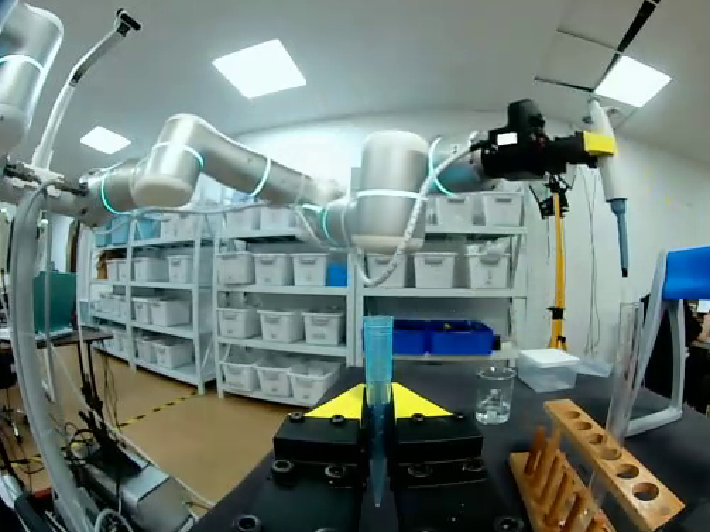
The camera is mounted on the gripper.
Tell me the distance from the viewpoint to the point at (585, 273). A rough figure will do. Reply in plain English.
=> Along the camera's viewing axis, the point at (585, 273) is 2.0m out.
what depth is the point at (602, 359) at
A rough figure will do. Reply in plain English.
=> The point at (602, 359) is at a depth of 1.9m.
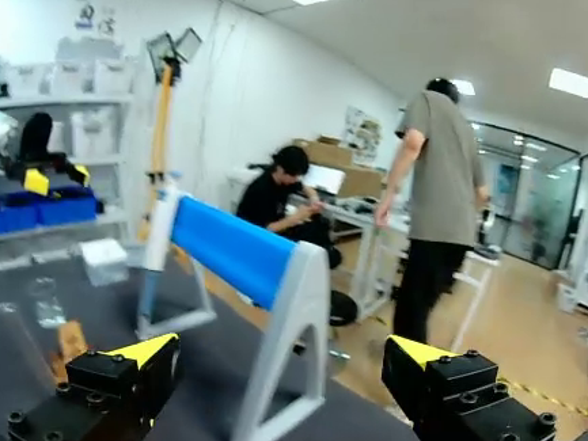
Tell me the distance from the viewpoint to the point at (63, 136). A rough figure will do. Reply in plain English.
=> Along the camera's viewing axis, the point at (63, 136) is 1.5m out.
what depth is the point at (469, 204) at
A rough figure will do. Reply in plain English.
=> The point at (469, 204) is at a depth of 1.1m.
